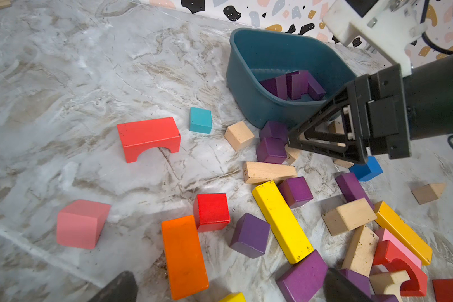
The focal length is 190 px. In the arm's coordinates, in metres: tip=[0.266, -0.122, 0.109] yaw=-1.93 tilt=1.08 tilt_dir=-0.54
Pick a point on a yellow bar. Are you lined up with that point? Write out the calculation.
Yellow bar: at (281, 222)
Going straight down, the gripper lands at: (205, 285)
Error right in the picture ≈ 0.086 m
Error up in the picture ≈ 0.061 m
Picture right, in the arm's axes = (cos(yaw), sin(yaw)) = (cos(-1.93), sin(-1.93)) = (-0.352, -0.936)
Picture up, in the arm's axes = (-sin(yaw), cos(yaw)) = (0.936, -0.352)
Move = error right × picture right + error up × picture up = 0.086 × (-0.352, -0.936) + 0.061 × (0.936, -0.352) = (0.027, -0.102) m
New position = tip + move = (0.266, -0.122) + (0.027, -0.102) = (0.293, -0.224) m
Length of the move = √(0.027² + (-0.102)²) = 0.106 m
Lined up (within 0.02 m)? 0.106 ≥ 0.02, so no
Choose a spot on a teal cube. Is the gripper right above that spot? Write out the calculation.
Teal cube: at (200, 120)
Going straight down, the gripper lands at: (205, 285)
Error right in the picture ≈ -0.017 m
Error up in the picture ≈ 0.175 m
Picture right, in the arm's axes = (cos(yaw), sin(yaw)) = (cos(-1.93), sin(-1.93)) = (-0.352, -0.936)
Picture up, in the arm's axes = (-sin(yaw), cos(yaw)) = (0.936, -0.352)
Move = error right × picture right + error up × picture up = -0.017 × (-0.352, -0.936) + 0.175 × (0.936, -0.352) = (0.170, -0.046) m
New position = tip + move = (0.266, -0.122) + (0.170, -0.046) = (0.436, -0.168) m
Length of the move = √(0.170² + (-0.046)²) = 0.176 m
Lined up (within 0.02 m)? 0.176 ≥ 0.02, so no
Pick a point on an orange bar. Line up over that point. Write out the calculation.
Orange bar: at (184, 257)
Going straight down, the gripper lands at: (205, 285)
Error right in the picture ≈ -0.018 m
Error up in the picture ≈ 0.020 m
Picture right, in the arm's axes = (cos(yaw), sin(yaw)) = (cos(-1.93), sin(-1.93)) = (-0.352, -0.936)
Picture up, in the arm's axes = (-sin(yaw), cos(yaw)) = (0.936, -0.352)
Move = error right × picture right + error up × picture up = -0.018 × (-0.352, -0.936) + 0.020 × (0.936, -0.352) = (0.025, 0.010) m
New position = tip + move = (0.266, -0.122) + (0.025, 0.010) = (0.291, -0.112) m
Length of the move = √(0.025² + 0.010²) = 0.027 m
Already lined up (within 0.02 m)? 0.027 ≥ 0.02, so no
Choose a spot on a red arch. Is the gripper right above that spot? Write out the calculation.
Red arch: at (147, 138)
Going straight down, the gripper lands at: (205, 285)
Error right in the picture ≈ -0.069 m
Error up in the picture ≈ 0.122 m
Picture right, in the arm's axes = (cos(yaw), sin(yaw)) = (cos(-1.93), sin(-1.93)) = (-0.352, -0.936)
Picture up, in the arm's axes = (-sin(yaw), cos(yaw)) = (0.936, -0.352)
Move = error right × picture right + error up × picture up = -0.069 × (-0.352, -0.936) + 0.122 × (0.936, -0.352) = (0.138, 0.022) m
New position = tip + move = (0.266, -0.122) + (0.138, 0.022) = (0.404, -0.100) m
Length of the move = √(0.138² + 0.022²) = 0.140 m
Lined up (within 0.02 m)? 0.140 ≥ 0.02, so no
